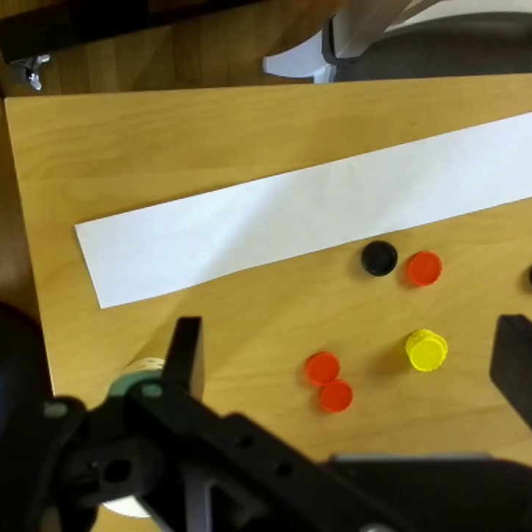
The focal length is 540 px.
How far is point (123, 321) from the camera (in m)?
0.461
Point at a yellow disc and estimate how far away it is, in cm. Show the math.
Location: (425, 346)
Opposite edges: (417, 330), (436, 368)
Span in pixels = √((436 − 417)² + (368 − 330)²) = 42 px
True span ≈ 3.8 cm
Distance = focal length × true span / span in pixels = 540 × 3.8 / 42 = 48.9 cm
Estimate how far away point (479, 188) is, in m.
0.483
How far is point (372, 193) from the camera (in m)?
0.468
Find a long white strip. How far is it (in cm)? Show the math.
Location: (159, 248)
Opposite edges: (396, 146), (416, 225)
Span in pixels = √((416 − 396)² + (225 − 146)²) = 81 px
True span ≈ 7.3 cm
Distance = focal length × true span / span in pixels = 540 × 7.3 / 81 = 48.7 cm
